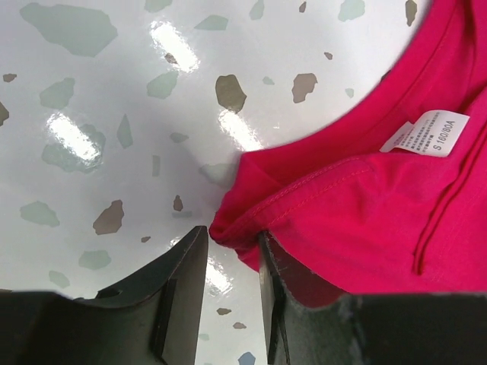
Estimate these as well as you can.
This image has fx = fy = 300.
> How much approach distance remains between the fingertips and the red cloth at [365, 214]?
2.4 centimeters
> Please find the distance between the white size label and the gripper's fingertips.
11.6 centimeters
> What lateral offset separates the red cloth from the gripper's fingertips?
7.9 centimeters right
